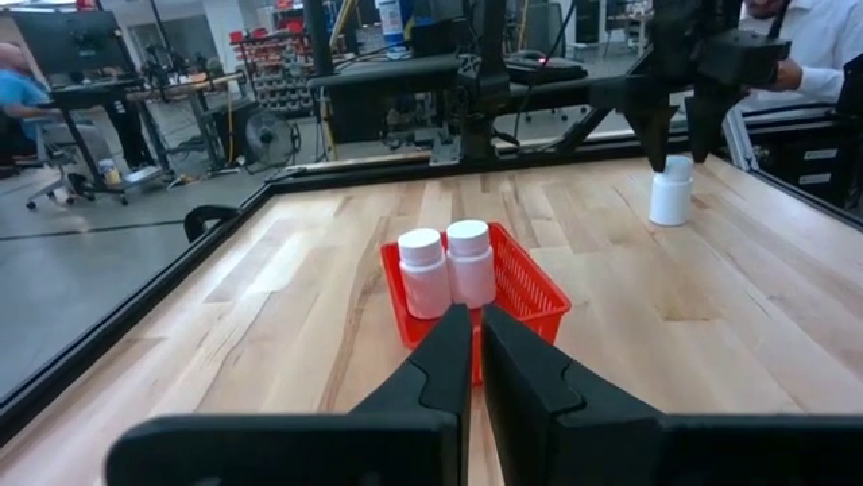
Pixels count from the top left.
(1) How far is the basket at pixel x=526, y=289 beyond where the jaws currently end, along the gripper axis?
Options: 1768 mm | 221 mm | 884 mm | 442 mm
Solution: 221 mm
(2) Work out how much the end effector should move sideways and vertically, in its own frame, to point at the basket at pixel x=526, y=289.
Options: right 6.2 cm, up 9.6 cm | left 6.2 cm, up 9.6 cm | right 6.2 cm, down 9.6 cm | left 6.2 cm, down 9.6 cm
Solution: right 6.2 cm, down 9.6 cm
